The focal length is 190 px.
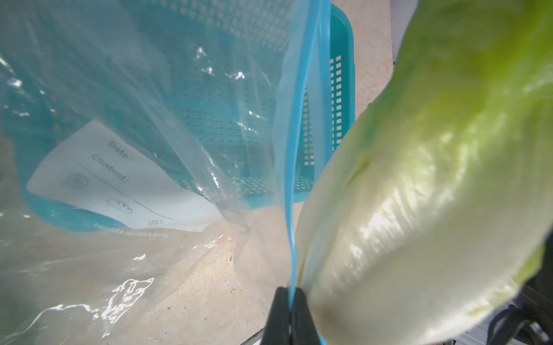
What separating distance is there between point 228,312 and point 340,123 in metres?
0.34

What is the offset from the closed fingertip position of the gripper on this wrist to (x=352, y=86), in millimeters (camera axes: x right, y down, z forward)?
(107, -192, 206)

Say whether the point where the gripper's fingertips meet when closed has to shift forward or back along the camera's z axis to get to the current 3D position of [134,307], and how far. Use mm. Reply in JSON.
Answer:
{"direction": "forward", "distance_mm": 147}

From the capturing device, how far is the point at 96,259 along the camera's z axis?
0.716 feet

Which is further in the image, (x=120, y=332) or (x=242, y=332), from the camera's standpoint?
(x=242, y=332)

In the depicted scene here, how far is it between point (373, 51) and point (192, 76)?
486 millimetres

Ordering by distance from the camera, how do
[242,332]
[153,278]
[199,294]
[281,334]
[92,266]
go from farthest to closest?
[242,332], [199,294], [153,278], [92,266], [281,334]

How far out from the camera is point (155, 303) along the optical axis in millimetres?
255

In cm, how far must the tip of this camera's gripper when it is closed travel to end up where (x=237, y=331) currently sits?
30.4

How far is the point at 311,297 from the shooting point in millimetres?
92

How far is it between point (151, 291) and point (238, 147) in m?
0.21

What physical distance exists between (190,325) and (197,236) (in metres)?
0.12

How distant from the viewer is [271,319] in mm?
70

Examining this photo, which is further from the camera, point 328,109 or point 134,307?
point 328,109

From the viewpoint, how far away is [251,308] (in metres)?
0.34

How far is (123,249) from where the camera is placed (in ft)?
0.76

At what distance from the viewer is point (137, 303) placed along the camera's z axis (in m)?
0.24

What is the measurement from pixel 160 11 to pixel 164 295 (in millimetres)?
333

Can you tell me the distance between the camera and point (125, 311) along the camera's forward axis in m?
0.24

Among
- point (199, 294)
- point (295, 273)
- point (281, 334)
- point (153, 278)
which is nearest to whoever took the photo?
point (281, 334)

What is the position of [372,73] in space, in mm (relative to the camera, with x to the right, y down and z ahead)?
(240, -276, 519)

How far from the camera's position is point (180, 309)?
10.73 inches

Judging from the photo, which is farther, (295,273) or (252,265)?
(252,265)

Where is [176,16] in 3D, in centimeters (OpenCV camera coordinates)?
(-13.0, -18.9, 23.4)

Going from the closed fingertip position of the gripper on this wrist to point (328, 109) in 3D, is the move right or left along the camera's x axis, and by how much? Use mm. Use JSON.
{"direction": "right", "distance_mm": 75}

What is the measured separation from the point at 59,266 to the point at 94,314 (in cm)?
6.5

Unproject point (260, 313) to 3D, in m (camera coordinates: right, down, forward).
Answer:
(-0.042, 0.222, 0.349)
